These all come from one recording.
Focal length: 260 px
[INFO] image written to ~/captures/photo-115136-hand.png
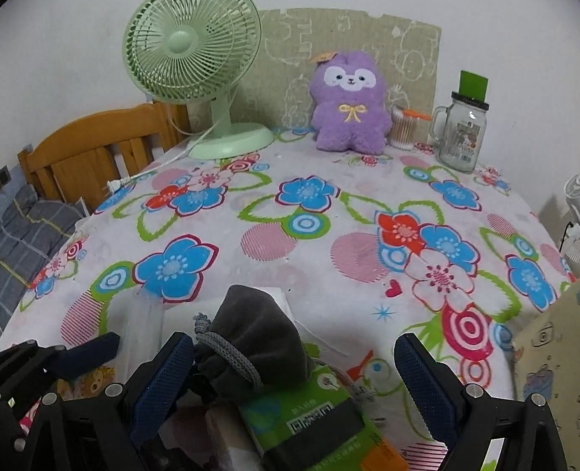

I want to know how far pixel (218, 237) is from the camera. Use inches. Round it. 10
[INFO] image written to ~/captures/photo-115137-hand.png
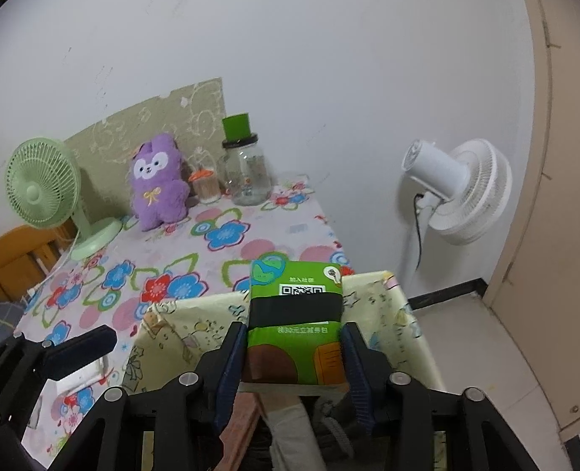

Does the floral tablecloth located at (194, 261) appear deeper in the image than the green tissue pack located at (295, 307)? Yes.
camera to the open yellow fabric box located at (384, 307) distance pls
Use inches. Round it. 7
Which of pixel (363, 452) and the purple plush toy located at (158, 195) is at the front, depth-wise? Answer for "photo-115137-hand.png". pixel (363, 452)
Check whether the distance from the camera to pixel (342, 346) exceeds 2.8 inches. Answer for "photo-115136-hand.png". Yes.
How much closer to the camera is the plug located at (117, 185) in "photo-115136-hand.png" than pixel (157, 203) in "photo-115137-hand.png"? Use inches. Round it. 5
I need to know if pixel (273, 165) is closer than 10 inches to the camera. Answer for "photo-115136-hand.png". No.
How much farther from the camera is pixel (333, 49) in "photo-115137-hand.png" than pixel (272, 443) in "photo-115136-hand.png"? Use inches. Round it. 16
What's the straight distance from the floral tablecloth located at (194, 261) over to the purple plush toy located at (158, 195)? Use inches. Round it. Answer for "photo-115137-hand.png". 8
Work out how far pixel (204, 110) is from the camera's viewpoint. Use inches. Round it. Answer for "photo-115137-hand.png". 22
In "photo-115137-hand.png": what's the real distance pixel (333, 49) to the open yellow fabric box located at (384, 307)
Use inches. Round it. 24
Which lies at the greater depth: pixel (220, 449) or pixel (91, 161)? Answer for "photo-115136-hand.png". pixel (91, 161)
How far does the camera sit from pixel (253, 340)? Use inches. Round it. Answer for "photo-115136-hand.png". 4
